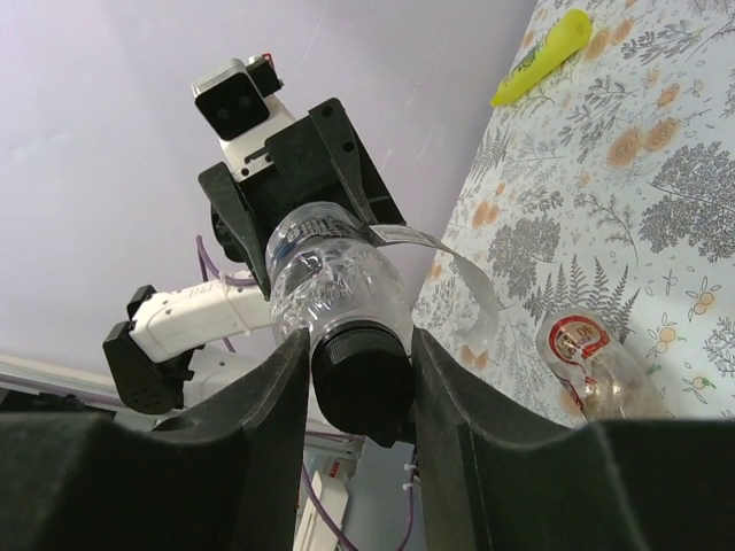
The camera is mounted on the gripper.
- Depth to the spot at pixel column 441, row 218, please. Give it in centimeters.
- 85.2 centimeters.
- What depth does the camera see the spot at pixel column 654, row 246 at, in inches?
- 14.4 inches.
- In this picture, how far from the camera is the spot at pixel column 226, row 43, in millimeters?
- 720 millimeters.
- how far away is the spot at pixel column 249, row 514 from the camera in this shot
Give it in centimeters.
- 6.7 centimeters.
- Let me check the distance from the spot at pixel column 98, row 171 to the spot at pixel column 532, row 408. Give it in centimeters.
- 74.3 centimeters.
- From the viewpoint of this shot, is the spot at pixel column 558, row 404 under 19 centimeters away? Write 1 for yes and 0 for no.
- 0
